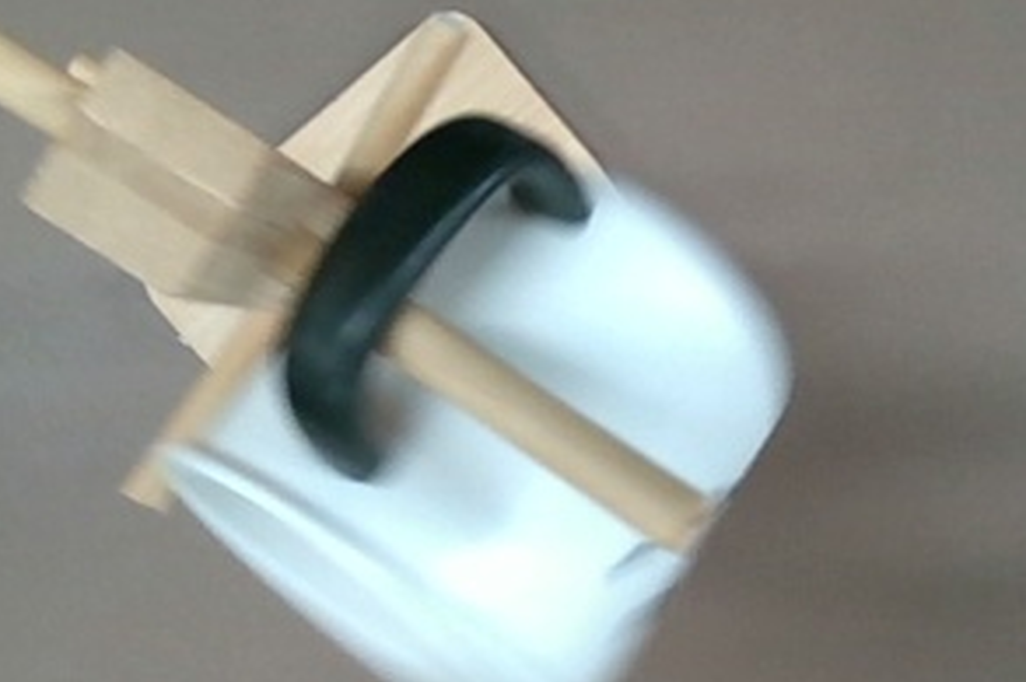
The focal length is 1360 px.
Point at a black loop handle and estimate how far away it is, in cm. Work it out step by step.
Position in the image: (421, 201)
Edge pixels: (298, 417), (531, 138)
Apparent size = sqrt((531 - 298)**2 + (417 - 138)**2) = 363 px
Real size ~ 5.6 cm
Distance = focal length * real size / apparent size = 1360 * 5.6 / 363 = 21.0 cm
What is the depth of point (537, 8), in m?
0.514
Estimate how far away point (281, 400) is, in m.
0.221
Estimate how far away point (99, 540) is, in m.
0.522
